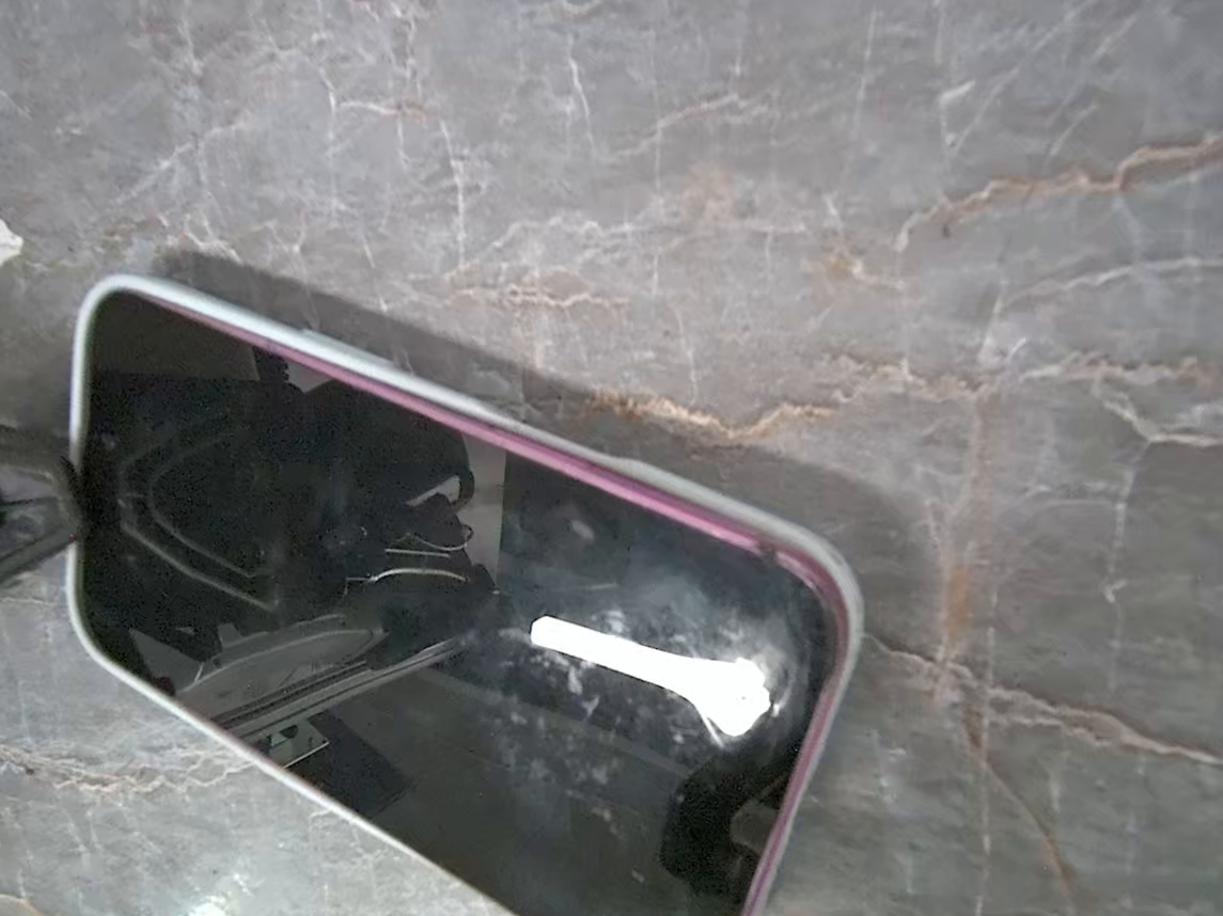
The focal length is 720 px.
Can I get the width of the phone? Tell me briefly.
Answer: The span of the phone from edge to edge is 79 mm.
